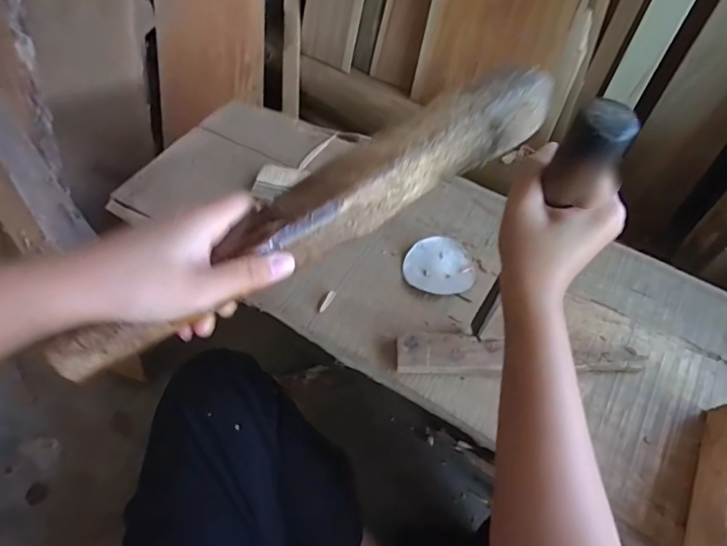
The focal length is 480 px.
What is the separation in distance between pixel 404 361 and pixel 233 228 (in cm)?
25.9

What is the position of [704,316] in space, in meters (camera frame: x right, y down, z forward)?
(0.391, 0.050, 0.553)

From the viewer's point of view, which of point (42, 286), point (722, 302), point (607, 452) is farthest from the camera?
point (722, 302)

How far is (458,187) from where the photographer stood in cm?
65.1

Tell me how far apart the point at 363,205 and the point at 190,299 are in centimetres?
12.5

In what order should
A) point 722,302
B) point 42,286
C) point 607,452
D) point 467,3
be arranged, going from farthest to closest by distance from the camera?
point 467,3
point 722,302
point 607,452
point 42,286

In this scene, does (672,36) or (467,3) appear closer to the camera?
(672,36)

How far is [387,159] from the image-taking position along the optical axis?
322 millimetres

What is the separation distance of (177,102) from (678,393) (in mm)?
901

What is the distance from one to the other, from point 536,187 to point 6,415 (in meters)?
0.86

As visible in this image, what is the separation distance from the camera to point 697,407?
19.71 inches

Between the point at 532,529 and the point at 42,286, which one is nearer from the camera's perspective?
the point at 42,286

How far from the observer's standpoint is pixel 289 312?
1.836ft

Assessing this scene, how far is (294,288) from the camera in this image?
0.57 metres

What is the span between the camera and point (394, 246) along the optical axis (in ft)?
1.97

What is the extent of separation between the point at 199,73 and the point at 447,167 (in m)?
0.72

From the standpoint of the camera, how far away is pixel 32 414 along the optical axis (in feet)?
2.54

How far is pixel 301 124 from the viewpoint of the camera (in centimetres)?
71.8

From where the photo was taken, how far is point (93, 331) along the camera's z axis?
11.29 inches

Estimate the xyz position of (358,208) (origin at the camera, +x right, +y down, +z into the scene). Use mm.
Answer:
(-3, -43, 323)

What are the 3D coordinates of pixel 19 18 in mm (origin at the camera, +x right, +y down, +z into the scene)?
(-458, -339, 641)

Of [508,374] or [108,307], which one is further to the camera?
[508,374]

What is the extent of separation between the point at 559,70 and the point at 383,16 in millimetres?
325
